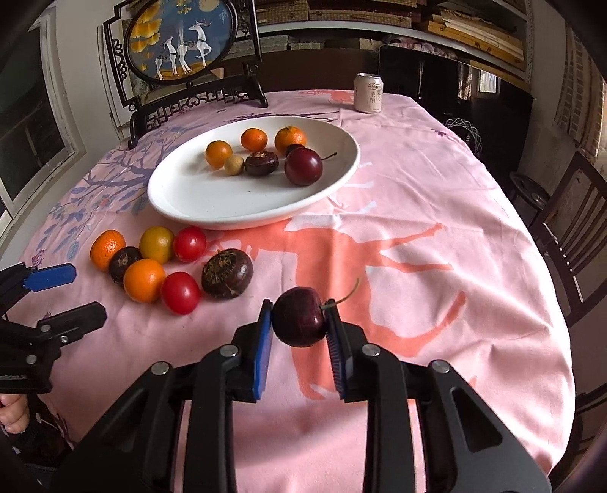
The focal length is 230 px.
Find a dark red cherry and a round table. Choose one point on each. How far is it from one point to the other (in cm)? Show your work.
Dark red cherry: pixel (299, 316), depth ≈ 10.6 cm
Round table: pixel (455, 228), depth ≈ 19.2 cm
Difference in the image plane ≈ 16.0 cm
Depth difference = 19.2 − 10.6 = 8.6 cm
Distance = √(difference in the image plane² + depth difference²) = √(16.0² + 8.6²) = 18.2 cm
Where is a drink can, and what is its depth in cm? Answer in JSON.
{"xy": [368, 92], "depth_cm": 39.9}
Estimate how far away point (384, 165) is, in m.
0.270
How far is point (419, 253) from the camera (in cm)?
17.7
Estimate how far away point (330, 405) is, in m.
0.109
